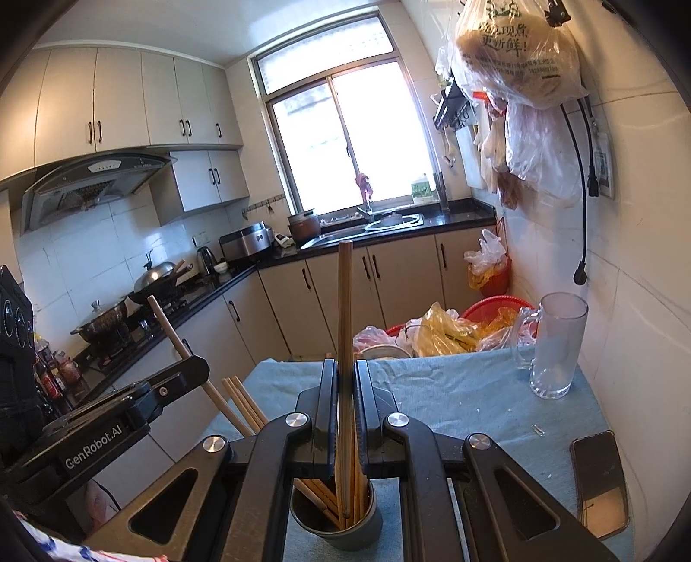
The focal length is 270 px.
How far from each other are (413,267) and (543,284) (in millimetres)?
754

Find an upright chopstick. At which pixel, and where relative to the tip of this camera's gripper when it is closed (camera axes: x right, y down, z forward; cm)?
(344, 311), offset (0.1, -3.1, -2.7)

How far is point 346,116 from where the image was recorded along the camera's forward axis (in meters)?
1.660

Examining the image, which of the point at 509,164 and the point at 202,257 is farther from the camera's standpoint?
the point at 202,257

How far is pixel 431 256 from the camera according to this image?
4.341 feet

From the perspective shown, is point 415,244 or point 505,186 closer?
point 505,186

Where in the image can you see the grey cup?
(341, 525)

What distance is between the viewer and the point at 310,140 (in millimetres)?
1823

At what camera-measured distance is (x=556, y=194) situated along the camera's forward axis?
380 mm

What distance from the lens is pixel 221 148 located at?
5.385 feet

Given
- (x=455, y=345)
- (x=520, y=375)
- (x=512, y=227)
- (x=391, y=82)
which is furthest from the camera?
(x=391, y=82)

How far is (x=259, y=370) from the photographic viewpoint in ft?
1.999

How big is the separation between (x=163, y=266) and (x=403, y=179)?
1677mm

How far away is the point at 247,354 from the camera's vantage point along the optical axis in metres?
1.463

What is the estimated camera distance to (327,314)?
166.0 cm

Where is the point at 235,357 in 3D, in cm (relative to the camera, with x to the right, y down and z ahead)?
(-58.0, 32.6, 136.1)

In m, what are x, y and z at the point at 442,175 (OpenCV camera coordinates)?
(0.662, -0.802, 1.507)

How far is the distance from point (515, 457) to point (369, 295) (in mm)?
1293

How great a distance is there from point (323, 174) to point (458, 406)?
1960 millimetres
